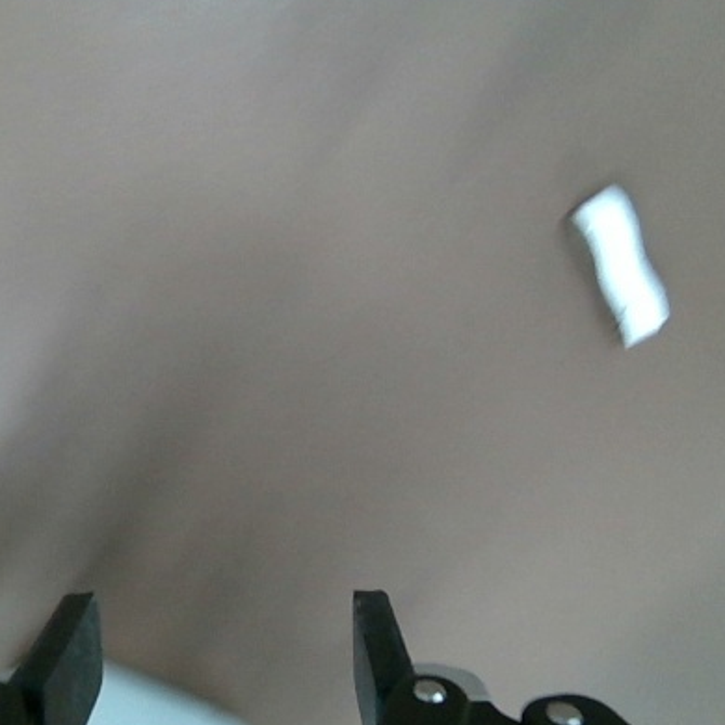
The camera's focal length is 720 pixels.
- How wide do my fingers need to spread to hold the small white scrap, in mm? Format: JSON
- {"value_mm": 24}
